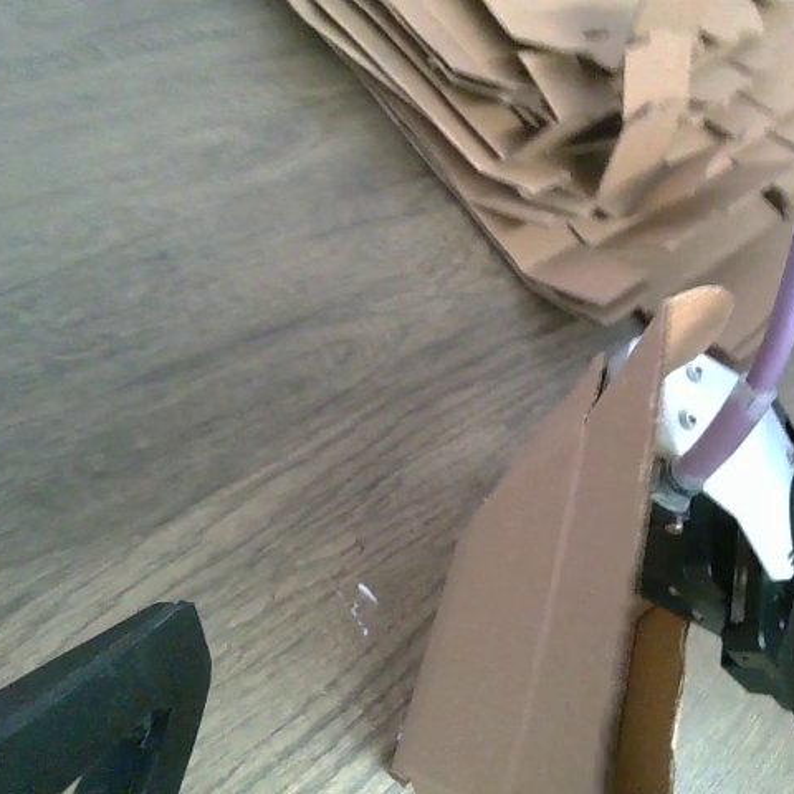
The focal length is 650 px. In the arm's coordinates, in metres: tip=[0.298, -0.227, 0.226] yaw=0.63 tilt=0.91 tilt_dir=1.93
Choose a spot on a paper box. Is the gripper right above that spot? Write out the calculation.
Paper box: pixel (556, 599)
Spot straight below the gripper: (331, 681)
Gap right in the image ~ 0.032 m
Gap up in the image ~ 0.014 m
Image right, in the arm's axes = (cos(yaw), sin(yaw)) = (cos(0.63), sin(0.63)) = (0.808, 0.589)
Image up, in the arm's axes = (-sin(yaw), cos(yaw)) = (-0.589, 0.808)
Move = gap right * image right + gap up * image up = 0.032 * (0.808, 0.589) + 0.014 * (-0.589, 0.808) = (0.018, 0.030) m
Target = tip + move = (0.298, -0.227) + (0.018, 0.030) = (0.316, -0.197) m
Length of the move = sqrt(0.018**2 + 0.030**2) = 0.035 m
Lined up (within 0.02 m)? 0.035 >= 0.02, so no
